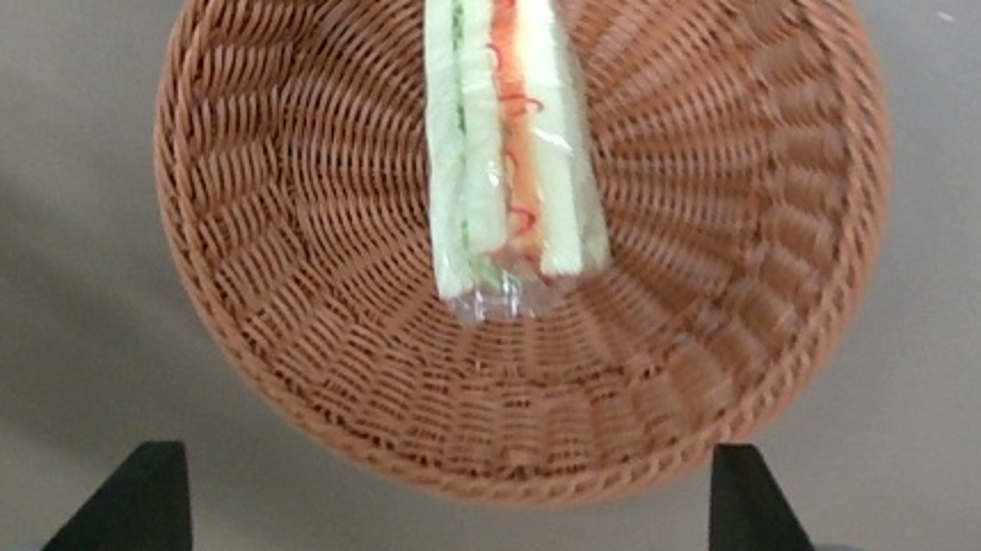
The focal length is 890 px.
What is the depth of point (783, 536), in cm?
11.6
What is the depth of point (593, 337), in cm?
41.4
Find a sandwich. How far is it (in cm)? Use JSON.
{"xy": [513, 126], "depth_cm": 30.3}
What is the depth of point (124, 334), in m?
0.445
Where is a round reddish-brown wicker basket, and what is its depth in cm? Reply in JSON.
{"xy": [245, 206], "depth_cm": 39.3}
